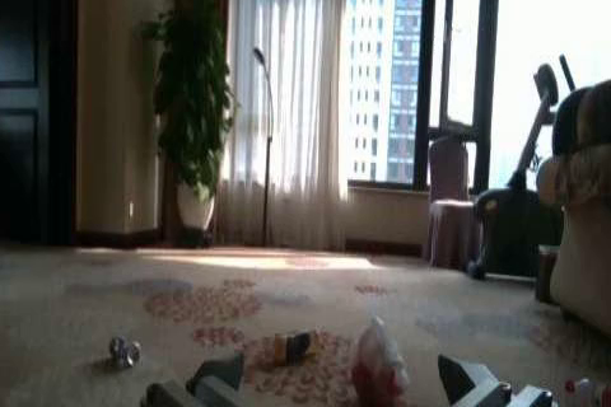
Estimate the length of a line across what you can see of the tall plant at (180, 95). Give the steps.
Physical size ≈ 62.6 cm
Opposite edges: (153, 99), (229, 88)
Apparent size = sqrt((229 - 153)^2 + (99 - 88)^2) = 77 px
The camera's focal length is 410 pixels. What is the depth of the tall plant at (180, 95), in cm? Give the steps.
Depth = focal length * physical size / apparent size = 410 * 62.6 / 77 = 333.3 cm
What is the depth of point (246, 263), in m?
3.038
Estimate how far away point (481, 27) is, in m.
3.981
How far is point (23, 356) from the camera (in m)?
1.322
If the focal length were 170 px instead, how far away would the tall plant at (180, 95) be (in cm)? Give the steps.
Depth = focal length * physical size / apparent size = 170 * 62.6 / 77 = 138.2 cm
